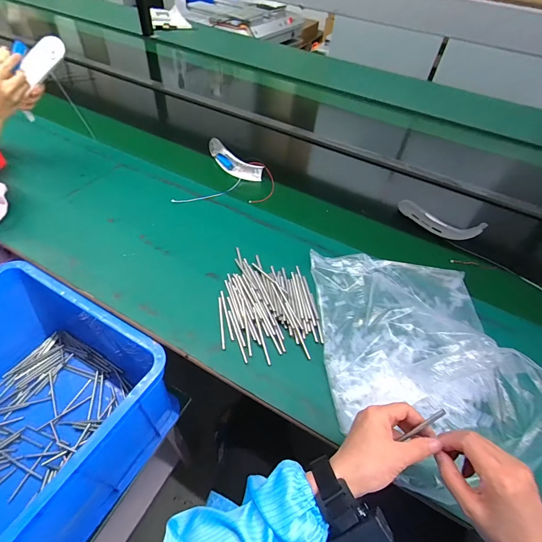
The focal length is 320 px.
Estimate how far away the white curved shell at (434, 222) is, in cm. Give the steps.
Edges: (397, 208), (481, 233)
Actual span ≈ 21.4 cm
Span in pixels = √((481 - 397)² + (233 - 208)²) = 88 px
Distance from the camera = focal length × actual span / span in pixels = 320 × 21.4 / 88 = 77.8 cm
